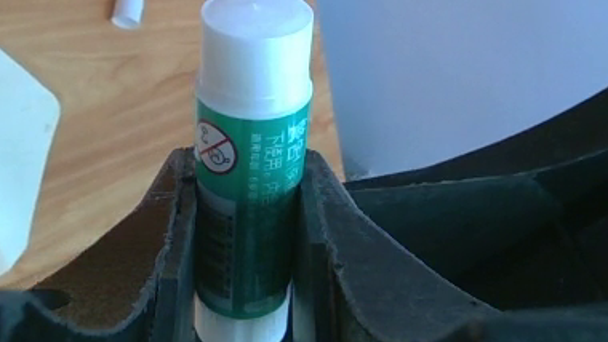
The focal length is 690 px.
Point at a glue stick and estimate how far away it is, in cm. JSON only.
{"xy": [255, 88], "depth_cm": 10.5}
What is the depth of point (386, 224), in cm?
19.9
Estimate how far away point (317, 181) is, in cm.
12.3
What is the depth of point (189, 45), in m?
0.58
